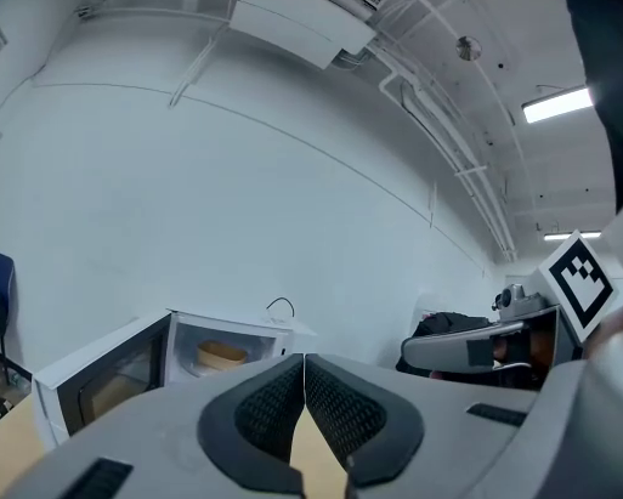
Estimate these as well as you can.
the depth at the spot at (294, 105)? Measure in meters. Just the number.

1.229

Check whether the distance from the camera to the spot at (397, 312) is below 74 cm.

Nope

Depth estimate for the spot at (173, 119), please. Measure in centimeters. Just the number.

81.9

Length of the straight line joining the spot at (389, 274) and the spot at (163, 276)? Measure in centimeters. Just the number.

160.4

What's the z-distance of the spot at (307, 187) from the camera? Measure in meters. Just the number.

1.204

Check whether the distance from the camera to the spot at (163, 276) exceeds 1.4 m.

Nope

